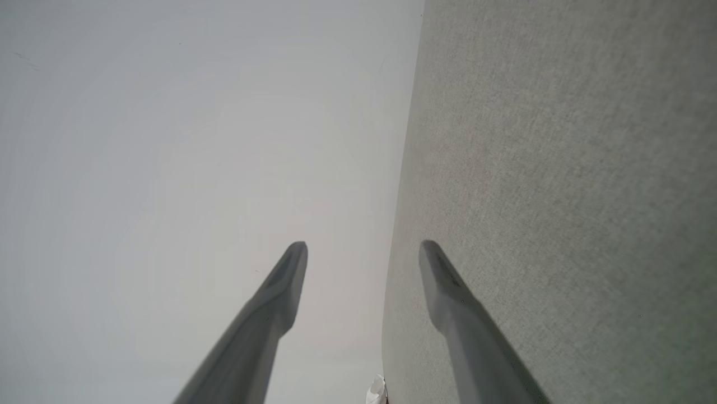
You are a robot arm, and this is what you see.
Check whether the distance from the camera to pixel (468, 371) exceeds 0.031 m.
Yes

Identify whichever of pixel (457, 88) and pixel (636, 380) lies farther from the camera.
Pixel (457, 88), I'd say.

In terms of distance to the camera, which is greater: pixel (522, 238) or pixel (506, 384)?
I think pixel (522, 238).

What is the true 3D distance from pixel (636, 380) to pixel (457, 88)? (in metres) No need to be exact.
Roughly 0.20 m.

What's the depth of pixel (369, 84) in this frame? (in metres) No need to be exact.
Looks like 0.52 m.

